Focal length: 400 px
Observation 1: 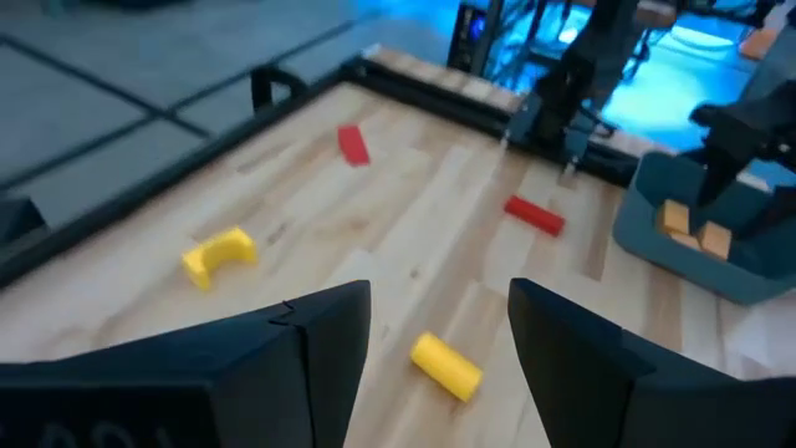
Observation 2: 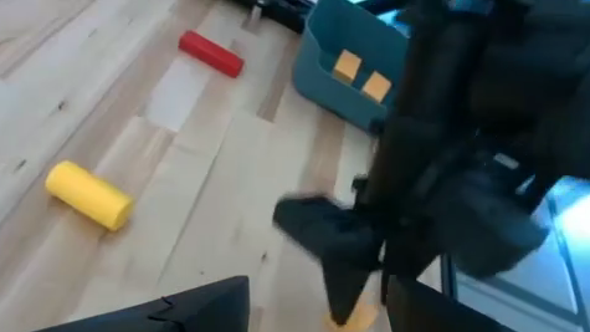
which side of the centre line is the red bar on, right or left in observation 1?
Right.
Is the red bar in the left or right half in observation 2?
Left.
